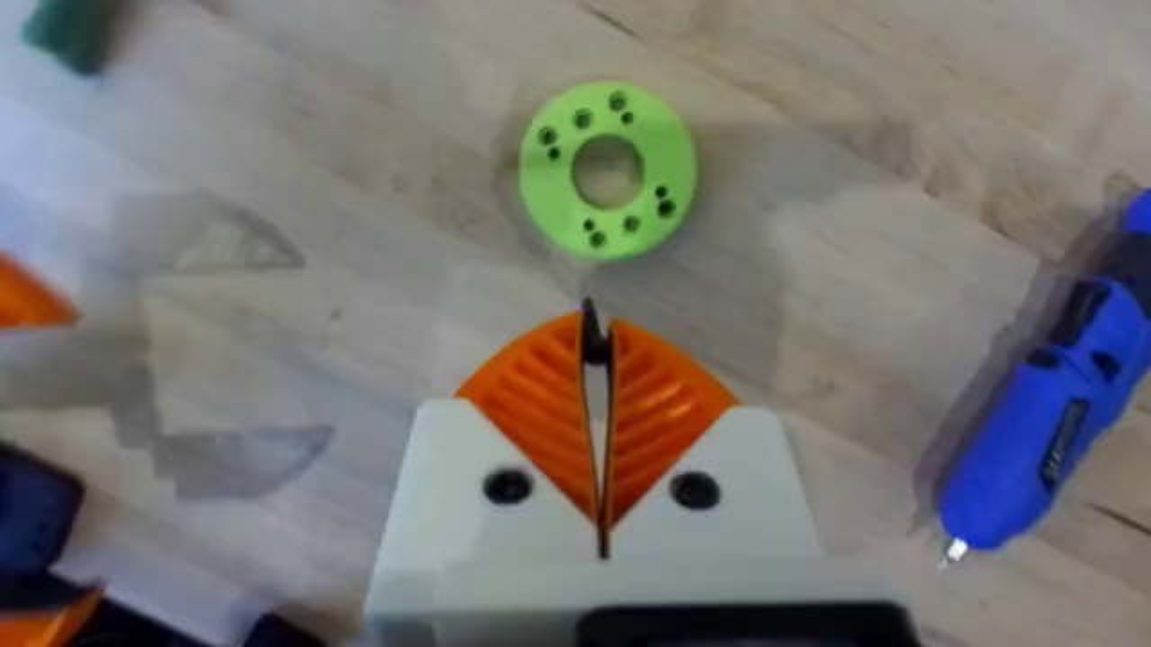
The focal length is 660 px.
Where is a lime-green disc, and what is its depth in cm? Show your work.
Position in the image: (605, 108)
Edge pixels: (608, 81), (608, 259)
Span in the image = 259 - 81 = 178 px
Actual span ~ 8.6 cm
Distance = focal length * actual span / span in the image = 660 * 8.6 / 178 = 31.9 cm
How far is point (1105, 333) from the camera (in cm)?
32.1
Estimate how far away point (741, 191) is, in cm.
34.5
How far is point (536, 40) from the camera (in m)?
0.330
